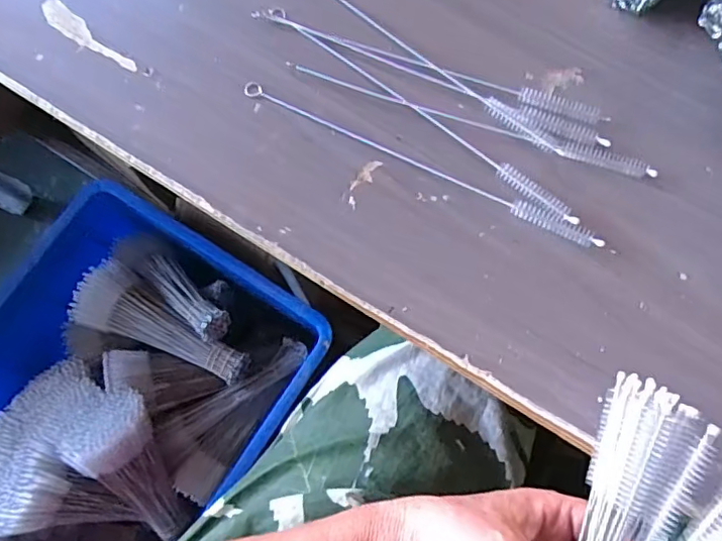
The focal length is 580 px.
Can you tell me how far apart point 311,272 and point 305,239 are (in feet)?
0.064

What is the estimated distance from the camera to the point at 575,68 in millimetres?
368

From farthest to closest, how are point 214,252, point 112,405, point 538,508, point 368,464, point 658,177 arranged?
point 214,252 → point 112,405 → point 368,464 → point 658,177 → point 538,508

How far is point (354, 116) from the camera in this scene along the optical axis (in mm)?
364

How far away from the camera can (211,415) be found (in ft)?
2.617

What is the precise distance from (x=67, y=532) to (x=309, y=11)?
0.768 m

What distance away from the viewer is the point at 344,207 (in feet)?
1.137

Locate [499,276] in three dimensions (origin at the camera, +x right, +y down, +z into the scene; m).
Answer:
(0.081, 0.003, 0.335)

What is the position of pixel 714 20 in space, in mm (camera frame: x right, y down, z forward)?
(209, -148, 339)

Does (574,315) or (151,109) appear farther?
(151,109)

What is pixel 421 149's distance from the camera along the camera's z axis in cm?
35.5

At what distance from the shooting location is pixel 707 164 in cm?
34.8

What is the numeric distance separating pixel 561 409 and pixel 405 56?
9.26 inches

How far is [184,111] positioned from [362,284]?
0.155 m

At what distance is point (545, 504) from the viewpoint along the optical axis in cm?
30.8

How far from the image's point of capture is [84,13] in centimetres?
37.6

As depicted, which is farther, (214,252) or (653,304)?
(214,252)

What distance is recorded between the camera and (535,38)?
377mm

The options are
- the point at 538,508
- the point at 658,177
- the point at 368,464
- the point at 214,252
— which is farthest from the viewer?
the point at 214,252

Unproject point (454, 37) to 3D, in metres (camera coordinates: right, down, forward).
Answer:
(0.061, -0.151, 0.375)

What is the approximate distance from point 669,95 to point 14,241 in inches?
39.85

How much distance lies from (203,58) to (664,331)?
325mm

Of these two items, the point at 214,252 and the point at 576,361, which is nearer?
the point at 576,361
